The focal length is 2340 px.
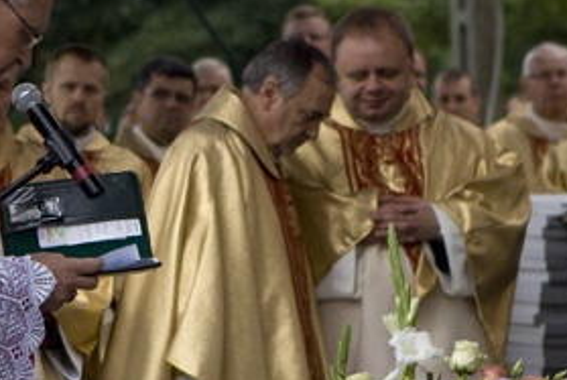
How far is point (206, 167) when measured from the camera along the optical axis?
20.5ft

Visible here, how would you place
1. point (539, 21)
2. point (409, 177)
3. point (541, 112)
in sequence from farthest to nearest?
point (539, 21) > point (541, 112) > point (409, 177)

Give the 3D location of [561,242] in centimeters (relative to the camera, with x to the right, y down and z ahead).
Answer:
(94, 18, 796)

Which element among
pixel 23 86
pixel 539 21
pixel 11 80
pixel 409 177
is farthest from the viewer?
pixel 539 21

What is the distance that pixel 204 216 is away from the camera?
244 inches

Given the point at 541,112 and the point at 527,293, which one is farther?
the point at 541,112

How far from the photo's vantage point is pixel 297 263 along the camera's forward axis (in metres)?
6.47

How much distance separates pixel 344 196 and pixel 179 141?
26.3 inches

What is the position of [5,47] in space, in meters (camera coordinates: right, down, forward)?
(-0.58, -0.30, 4.91)

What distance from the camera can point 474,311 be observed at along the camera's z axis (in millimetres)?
6983

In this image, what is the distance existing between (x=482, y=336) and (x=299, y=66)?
1.16 meters

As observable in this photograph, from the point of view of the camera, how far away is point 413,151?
7015mm

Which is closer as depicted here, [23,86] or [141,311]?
[23,86]

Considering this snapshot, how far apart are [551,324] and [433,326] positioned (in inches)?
35.6

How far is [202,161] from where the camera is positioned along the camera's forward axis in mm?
6248

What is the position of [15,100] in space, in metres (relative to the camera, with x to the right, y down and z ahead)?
(-0.54, -0.18, 4.68)

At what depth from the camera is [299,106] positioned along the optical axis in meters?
6.35

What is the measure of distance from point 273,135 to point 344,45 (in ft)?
2.03

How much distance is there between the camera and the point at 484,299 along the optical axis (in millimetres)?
6949

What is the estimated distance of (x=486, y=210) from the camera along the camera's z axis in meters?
6.93

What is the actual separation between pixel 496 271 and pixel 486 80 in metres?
10.6

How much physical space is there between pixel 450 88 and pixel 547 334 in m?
3.77
